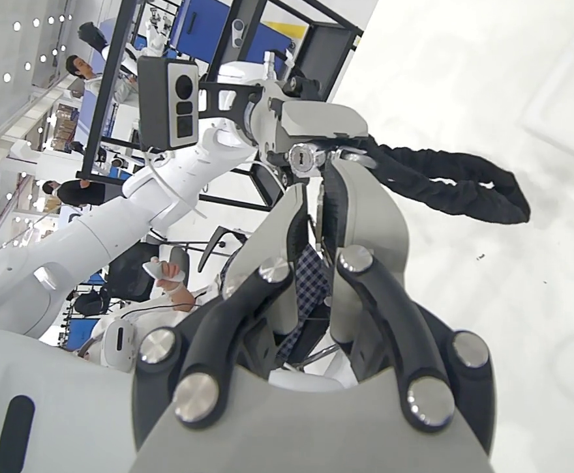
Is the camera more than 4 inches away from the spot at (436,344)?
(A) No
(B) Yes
A
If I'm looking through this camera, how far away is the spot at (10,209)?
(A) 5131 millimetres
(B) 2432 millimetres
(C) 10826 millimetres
A
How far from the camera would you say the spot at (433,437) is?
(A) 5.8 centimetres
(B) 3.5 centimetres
A
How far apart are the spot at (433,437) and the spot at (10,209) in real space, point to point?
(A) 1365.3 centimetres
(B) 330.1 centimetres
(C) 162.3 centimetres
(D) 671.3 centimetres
D
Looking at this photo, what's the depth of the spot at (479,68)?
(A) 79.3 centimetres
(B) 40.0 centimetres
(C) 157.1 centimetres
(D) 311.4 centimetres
B
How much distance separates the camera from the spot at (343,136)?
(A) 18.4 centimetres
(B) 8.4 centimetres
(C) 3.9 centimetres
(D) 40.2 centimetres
A
